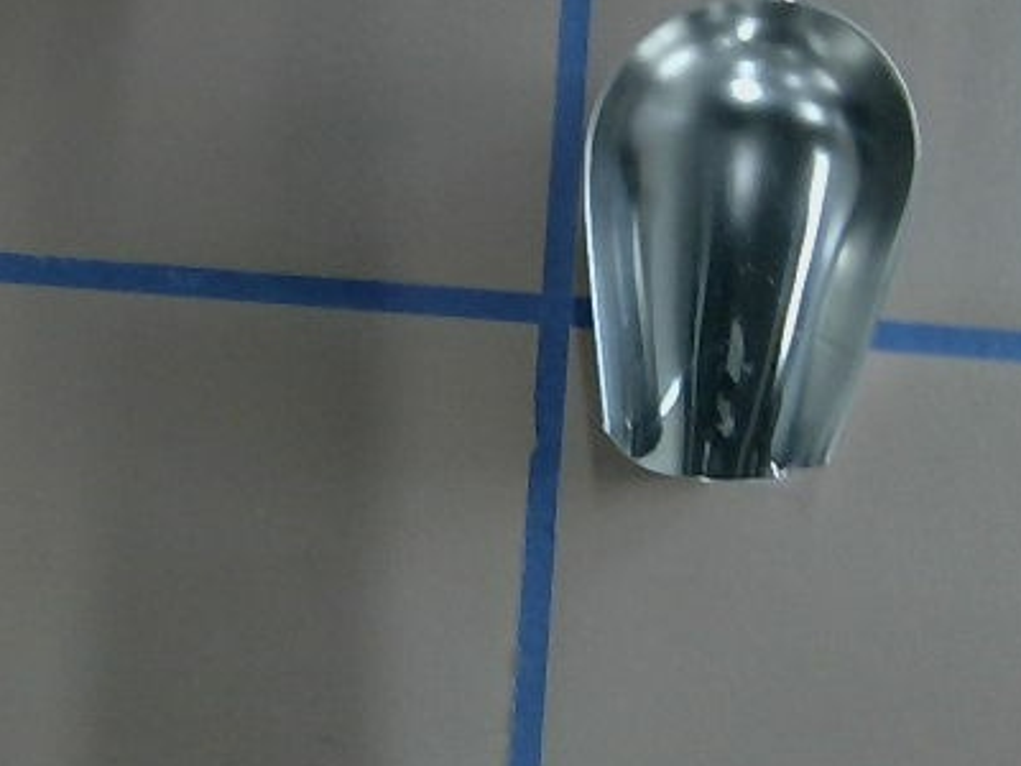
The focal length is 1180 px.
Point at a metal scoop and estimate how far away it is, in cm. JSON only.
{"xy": [751, 236], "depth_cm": 35.4}
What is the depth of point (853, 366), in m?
0.353
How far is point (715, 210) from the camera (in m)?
0.355
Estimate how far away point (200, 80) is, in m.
0.396
